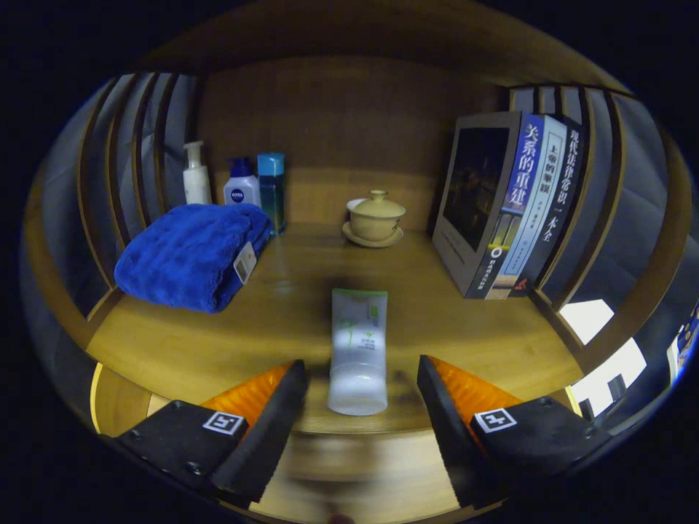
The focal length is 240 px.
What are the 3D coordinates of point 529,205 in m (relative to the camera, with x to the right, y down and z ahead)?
(0.184, -0.068, 0.182)

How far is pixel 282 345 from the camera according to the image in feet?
0.579

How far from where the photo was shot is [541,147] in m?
0.141

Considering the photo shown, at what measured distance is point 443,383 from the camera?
0.104 m

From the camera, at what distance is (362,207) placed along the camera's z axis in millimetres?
324

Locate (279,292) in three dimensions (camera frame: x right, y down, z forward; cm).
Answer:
(-7.4, 3.6, 23.9)

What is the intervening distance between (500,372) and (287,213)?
41.1cm

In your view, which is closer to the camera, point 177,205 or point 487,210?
point 487,210

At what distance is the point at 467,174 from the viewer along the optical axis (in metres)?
0.261

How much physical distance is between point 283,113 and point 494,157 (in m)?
0.319

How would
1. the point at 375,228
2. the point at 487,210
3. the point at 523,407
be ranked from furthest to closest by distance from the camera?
the point at 375,228 → the point at 487,210 → the point at 523,407

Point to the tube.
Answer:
[358, 350]

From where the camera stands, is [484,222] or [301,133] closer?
[484,222]

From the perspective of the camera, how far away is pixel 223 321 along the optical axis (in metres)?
0.191

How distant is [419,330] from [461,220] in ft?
0.583

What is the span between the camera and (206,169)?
30.5 cm

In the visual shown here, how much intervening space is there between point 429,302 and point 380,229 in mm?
140

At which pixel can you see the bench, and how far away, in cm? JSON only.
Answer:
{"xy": [197, 342], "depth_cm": 16.2}

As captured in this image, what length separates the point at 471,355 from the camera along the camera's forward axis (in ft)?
0.565
